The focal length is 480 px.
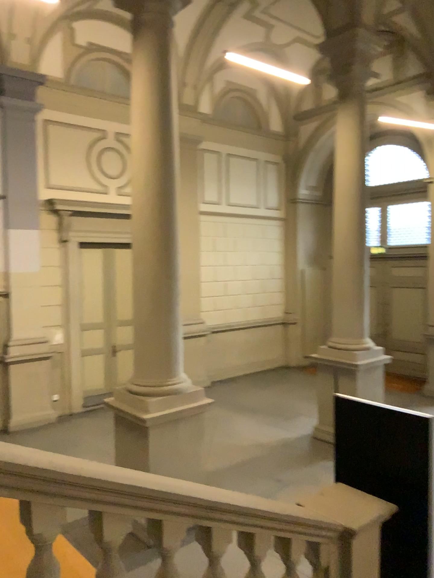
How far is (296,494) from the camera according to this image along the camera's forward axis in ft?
10.6

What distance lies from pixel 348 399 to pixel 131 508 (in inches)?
79.9

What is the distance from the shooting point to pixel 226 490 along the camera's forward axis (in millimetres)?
2391

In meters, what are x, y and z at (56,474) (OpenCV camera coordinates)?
(-0.57, 0.66, 1.70)

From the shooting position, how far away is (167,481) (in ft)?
6.72

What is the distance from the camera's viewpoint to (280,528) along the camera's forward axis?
245 cm

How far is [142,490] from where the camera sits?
1907 mm

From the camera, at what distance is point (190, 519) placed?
212 centimetres

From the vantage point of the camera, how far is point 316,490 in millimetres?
3271

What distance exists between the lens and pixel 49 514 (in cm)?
173

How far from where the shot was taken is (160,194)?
196 inches

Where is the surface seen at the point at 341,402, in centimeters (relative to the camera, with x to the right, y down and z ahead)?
(90, 84, 353)

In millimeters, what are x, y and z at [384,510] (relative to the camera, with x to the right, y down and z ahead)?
(1029, 1381, 2992)

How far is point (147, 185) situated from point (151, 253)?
703mm
